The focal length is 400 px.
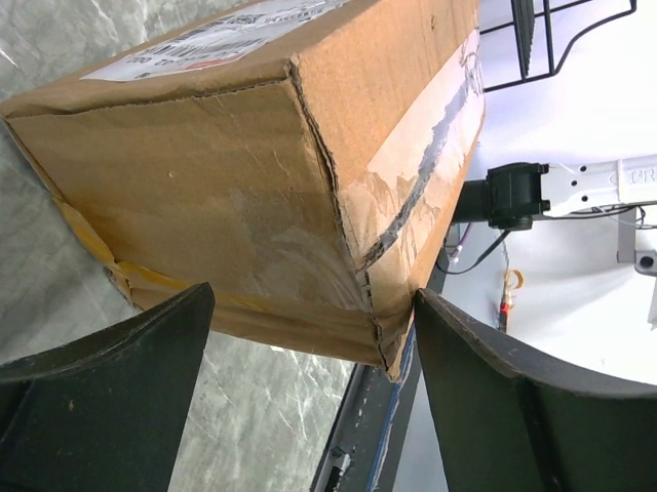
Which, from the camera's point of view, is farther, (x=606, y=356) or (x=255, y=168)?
(x=606, y=356)

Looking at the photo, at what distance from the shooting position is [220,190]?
0.12 m

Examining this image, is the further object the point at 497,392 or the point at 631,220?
the point at 631,220

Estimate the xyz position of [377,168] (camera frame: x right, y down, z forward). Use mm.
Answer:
(15, -24, 119)

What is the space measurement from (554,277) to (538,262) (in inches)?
2.57

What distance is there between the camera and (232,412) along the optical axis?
0.851ft

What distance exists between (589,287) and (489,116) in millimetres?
619

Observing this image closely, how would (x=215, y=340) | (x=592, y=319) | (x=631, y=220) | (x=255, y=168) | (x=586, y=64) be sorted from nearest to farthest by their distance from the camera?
(x=255, y=168), (x=215, y=340), (x=586, y=64), (x=631, y=220), (x=592, y=319)

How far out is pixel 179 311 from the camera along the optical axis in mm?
119

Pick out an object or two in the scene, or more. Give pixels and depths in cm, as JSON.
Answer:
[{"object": "express box", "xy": [257, 174], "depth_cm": 10.6}]

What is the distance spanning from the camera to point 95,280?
189 millimetres

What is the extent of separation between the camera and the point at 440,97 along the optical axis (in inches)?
7.04

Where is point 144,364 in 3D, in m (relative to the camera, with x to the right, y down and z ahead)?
(-0.044, 0.028, 0.097)

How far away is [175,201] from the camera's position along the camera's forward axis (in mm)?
130

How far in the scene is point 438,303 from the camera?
124mm

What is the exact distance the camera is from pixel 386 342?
135mm

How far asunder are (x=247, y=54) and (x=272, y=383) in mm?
242

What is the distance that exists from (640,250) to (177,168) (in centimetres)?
100.9
